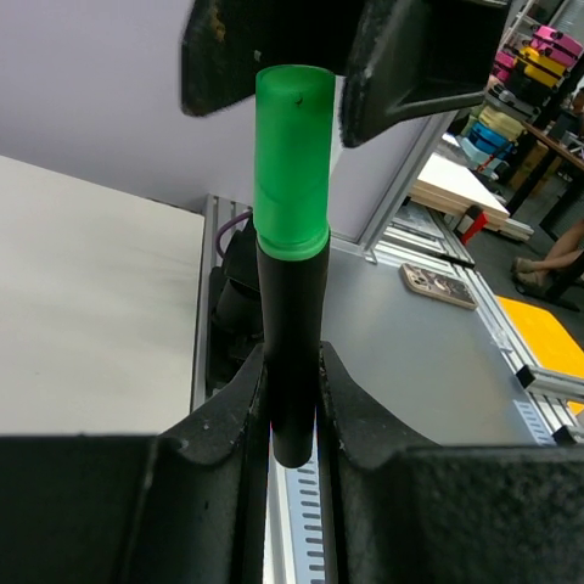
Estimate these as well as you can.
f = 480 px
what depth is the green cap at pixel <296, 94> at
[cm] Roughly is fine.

8

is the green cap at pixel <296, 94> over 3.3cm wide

Nope

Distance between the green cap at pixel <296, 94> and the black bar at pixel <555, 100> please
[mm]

5295

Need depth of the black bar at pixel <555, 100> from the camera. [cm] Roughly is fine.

443

